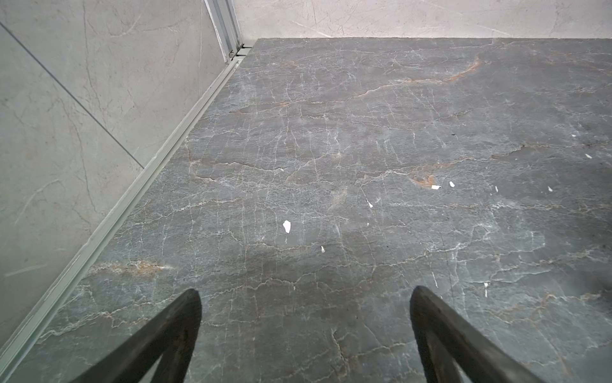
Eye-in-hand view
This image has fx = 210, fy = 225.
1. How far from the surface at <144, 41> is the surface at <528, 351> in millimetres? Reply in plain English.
Around 450 millimeters, point to point.
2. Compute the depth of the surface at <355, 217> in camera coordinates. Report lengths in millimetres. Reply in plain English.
Close to 174 millimeters.
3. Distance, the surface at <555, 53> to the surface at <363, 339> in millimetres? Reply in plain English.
408 millimeters
